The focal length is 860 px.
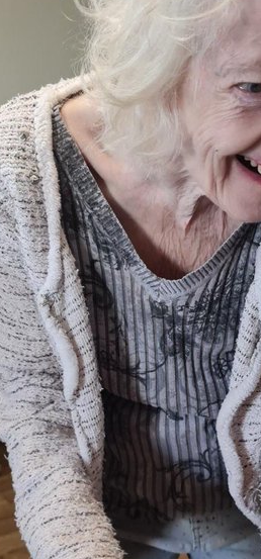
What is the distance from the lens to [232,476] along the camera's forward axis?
105 centimetres

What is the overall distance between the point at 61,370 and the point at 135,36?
0.39m

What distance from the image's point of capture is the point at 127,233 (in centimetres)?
103

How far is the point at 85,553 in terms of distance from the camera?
896 millimetres

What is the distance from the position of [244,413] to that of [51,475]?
250mm

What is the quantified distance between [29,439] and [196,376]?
220 millimetres

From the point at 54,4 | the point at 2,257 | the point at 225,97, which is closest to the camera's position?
the point at 225,97

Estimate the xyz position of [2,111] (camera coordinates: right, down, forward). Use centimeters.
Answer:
(-15, -19, 102)

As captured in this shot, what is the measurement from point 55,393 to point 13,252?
0.18 metres

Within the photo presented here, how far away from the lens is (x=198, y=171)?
91 cm

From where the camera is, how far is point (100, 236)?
3.31 ft

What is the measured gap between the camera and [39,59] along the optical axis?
154 inches

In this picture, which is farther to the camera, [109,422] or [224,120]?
[109,422]

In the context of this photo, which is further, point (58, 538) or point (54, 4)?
point (54, 4)

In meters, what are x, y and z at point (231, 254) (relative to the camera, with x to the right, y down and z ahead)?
(0.12, -0.03, 1.02)

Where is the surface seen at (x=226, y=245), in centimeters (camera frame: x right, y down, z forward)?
(11, -4, 101)

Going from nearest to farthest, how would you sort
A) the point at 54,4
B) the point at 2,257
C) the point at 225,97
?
the point at 225,97 → the point at 2,257 → the point at 54,4

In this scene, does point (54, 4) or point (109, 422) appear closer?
point (109, 422)

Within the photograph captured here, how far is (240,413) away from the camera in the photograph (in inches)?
41.0

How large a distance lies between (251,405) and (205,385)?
2.6 inches

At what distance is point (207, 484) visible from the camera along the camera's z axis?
3.70 feet

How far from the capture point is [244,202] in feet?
2.89

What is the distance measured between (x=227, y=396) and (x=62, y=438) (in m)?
0.21
